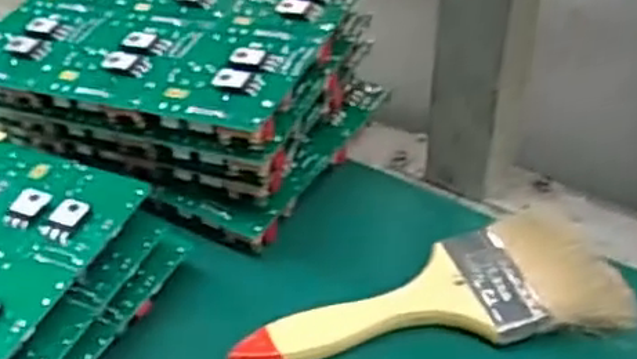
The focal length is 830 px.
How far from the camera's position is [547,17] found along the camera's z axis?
0.74 m

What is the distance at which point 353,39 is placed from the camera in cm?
53.0

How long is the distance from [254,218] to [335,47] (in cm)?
12.5

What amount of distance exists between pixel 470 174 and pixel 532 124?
0.26 m

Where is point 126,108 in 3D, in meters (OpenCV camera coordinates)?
(-0.106, -0.039, 0.451)

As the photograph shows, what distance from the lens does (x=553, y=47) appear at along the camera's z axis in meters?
0.74

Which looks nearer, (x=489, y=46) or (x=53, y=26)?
(x=489, y=46)

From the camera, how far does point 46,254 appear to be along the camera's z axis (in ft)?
1.28

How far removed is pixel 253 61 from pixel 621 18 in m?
0.38

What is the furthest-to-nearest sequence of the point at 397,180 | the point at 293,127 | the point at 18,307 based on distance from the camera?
the point at 397,180
the point at 293,127
the point at 18,307

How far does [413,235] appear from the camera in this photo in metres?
0.50

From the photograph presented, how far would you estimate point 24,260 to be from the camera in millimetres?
388

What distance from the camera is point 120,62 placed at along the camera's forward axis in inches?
18.70

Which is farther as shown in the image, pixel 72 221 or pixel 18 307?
pixel 72 221

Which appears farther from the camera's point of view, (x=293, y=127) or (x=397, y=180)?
(x=397, y=180)

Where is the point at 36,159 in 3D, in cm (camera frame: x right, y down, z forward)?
(-15.7, -1.1, 45.0)

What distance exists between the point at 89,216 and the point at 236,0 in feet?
0.63

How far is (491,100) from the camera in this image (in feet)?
1.54

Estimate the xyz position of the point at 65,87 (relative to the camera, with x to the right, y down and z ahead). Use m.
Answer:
(-0.145, -0.053, 0.467)

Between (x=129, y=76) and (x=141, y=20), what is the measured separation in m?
0.07

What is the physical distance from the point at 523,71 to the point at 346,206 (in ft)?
0.42

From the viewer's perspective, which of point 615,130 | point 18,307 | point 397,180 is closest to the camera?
point 18,307

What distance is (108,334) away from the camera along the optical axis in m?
0.41
